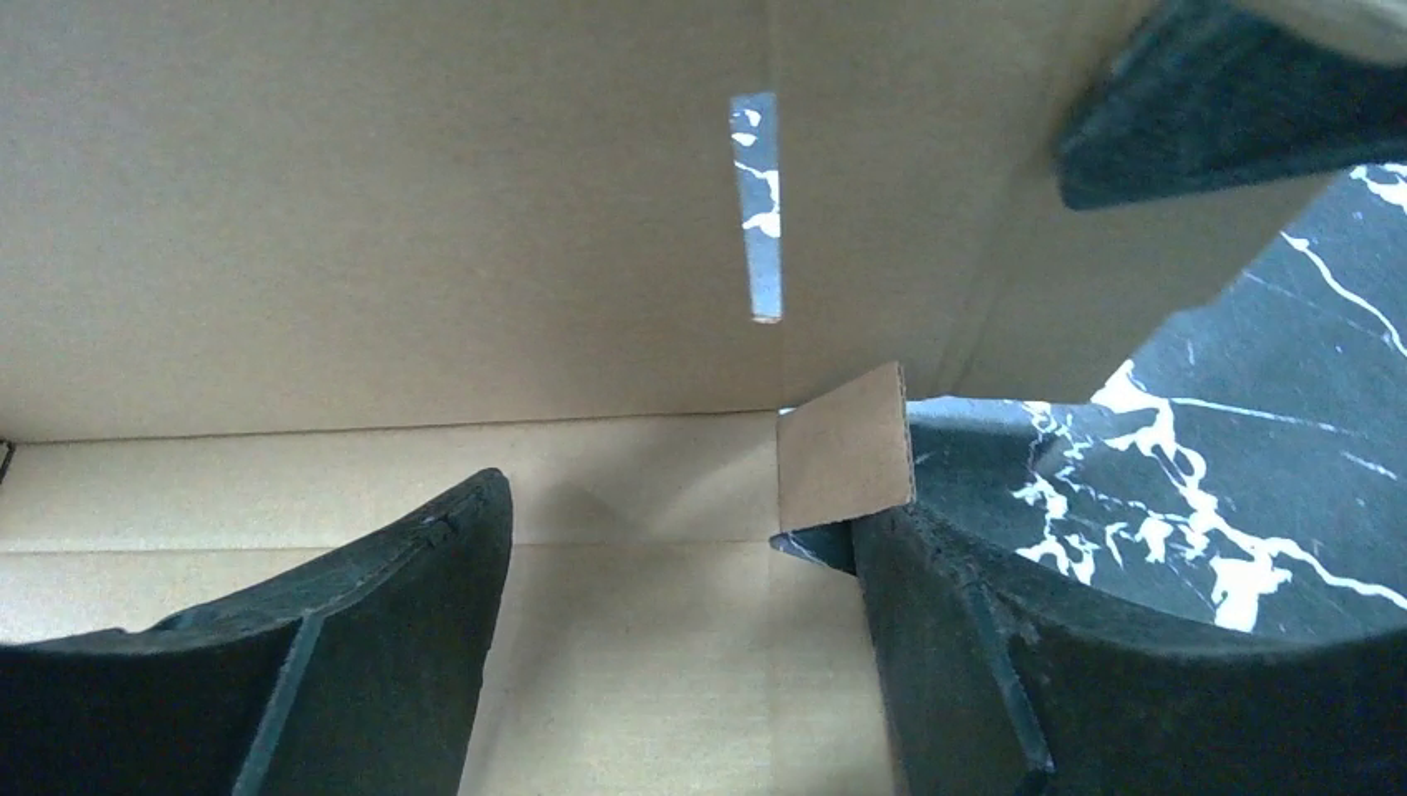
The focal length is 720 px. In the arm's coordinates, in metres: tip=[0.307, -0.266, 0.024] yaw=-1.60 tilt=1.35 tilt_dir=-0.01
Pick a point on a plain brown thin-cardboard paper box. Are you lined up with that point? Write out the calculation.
Plain brown thin-cardboard paper box: pixel (369, 211)
Spot straight below the gripper: (683, 503)
Error right in the picture: about -0.033 m
Error up in the picture: about 0.014 m
Picture right, in the arm's axes = (cos(yaw), sin(yaw)) = (cos(-1.60), sin(-1.60)) = (-0.029, -1.000)
Picture up, in the arm's axes = (-sin(yaw), cos(yaw)) = (1.000, -0.029)
Move = error right * picture right + error up * picture up = -0.033 * (-0.029, -1.000) + 0.014 * (1.000, -0.029) = (0.015, 0.033) m
New position = tip + move = (0.307, -0.266) + (0.015, 0.033) = (0.322, -0.233) m
Distance to move = sqrt(0.015^2 + 0.033^2) = 0.036 m
Lined up (within 0.02 m)? 0.036 >= 0.02, so no
